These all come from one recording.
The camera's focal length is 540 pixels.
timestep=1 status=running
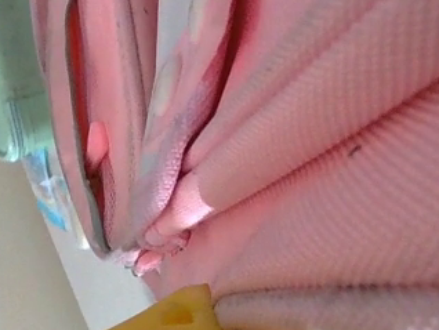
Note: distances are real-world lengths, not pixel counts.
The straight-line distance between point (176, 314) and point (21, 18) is 396 mm.
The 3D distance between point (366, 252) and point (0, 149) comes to 447 mm.
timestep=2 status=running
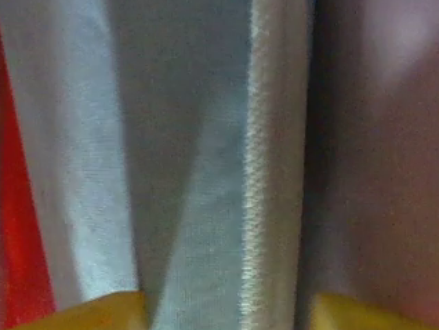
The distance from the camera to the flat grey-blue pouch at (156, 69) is 74 mm.
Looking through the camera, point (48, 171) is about 94 mm away.
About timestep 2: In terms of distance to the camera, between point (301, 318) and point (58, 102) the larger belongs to point (301, 318).
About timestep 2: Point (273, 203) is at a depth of 81 mm.
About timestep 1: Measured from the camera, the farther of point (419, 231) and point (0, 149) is point (0, 149).
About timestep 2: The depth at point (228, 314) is 87 mm.
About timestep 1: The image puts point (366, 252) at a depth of 75 mm.
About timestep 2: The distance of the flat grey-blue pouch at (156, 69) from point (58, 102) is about 20 mm.
